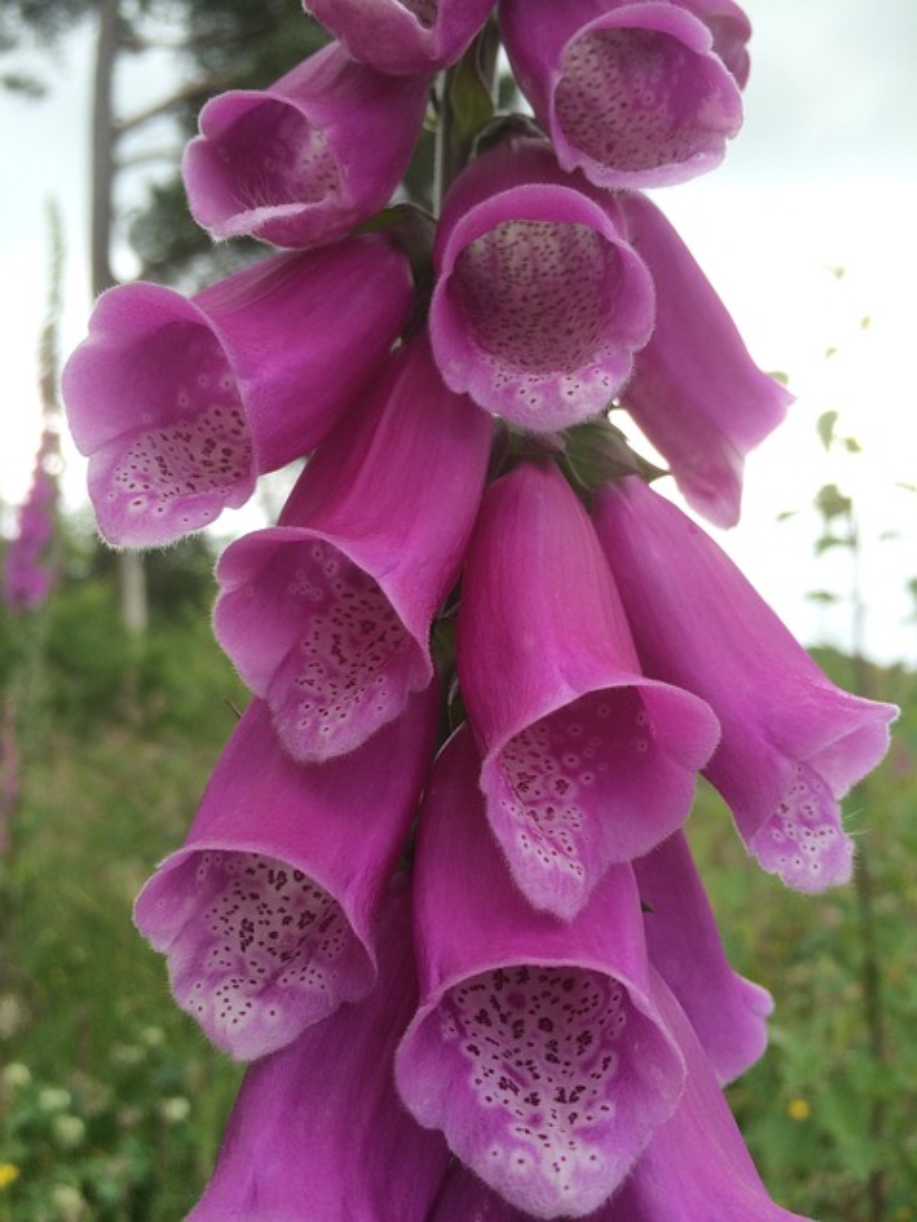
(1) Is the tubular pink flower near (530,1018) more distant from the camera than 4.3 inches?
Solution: yep
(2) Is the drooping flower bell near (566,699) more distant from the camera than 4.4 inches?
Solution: yep
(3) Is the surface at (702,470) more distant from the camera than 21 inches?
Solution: nope
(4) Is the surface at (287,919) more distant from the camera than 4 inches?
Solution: yep
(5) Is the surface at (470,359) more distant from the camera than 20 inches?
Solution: nope
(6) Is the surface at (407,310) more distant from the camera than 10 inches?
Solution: nope
